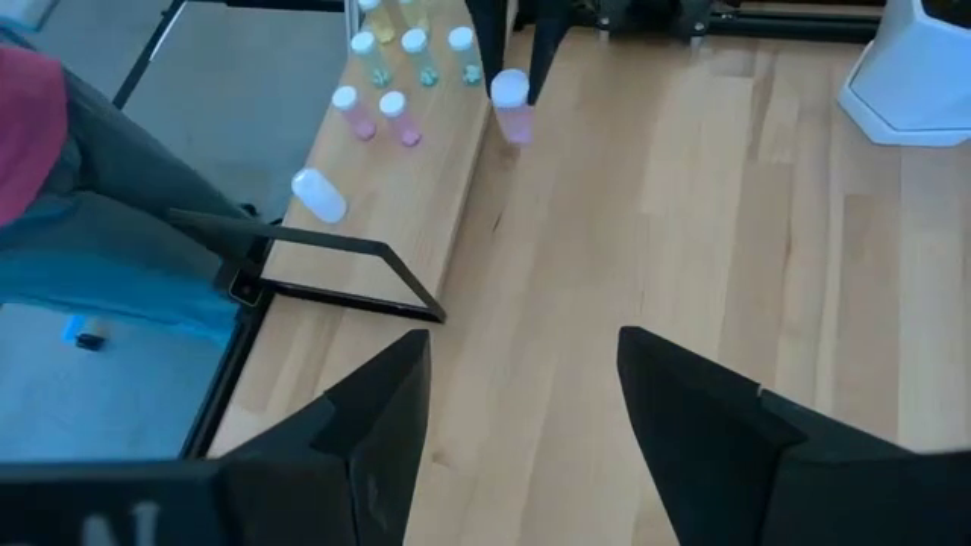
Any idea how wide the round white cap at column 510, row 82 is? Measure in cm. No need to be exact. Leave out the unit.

3

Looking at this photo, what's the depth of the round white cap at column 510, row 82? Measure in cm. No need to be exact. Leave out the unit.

34

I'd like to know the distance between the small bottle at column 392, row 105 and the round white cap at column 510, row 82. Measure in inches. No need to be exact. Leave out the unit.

8

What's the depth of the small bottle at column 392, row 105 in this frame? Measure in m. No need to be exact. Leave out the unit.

0.49

